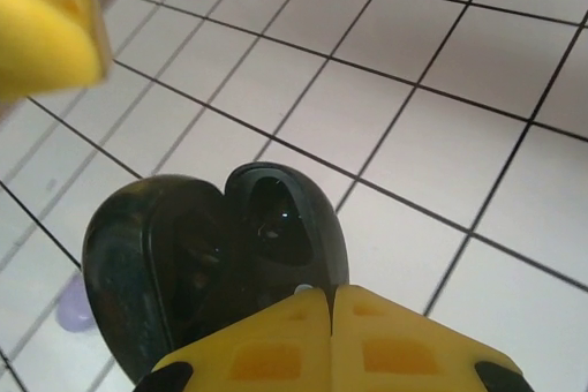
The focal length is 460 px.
### Shift needed to aim at the case at pixel (201, 263), excluding any forward motion, in inches?
1.0 left, 0.6 up

### i need the depth for the case at pixel (201, 263)
(in inches)
3.4

